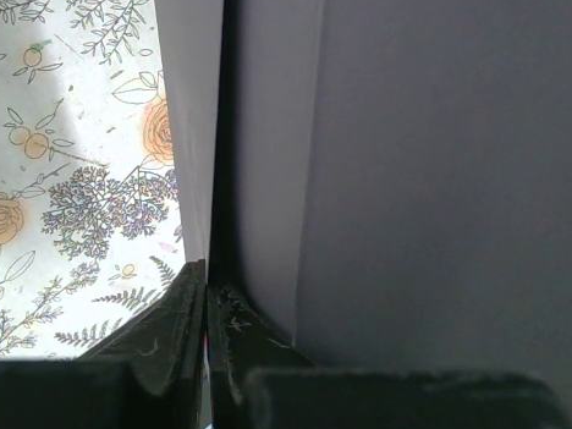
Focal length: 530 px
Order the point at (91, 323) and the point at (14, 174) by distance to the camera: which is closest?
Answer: The point at (14, 174)
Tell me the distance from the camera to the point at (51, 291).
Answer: 279 mm
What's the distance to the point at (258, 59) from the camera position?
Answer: 74 mm
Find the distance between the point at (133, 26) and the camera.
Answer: 245 mm
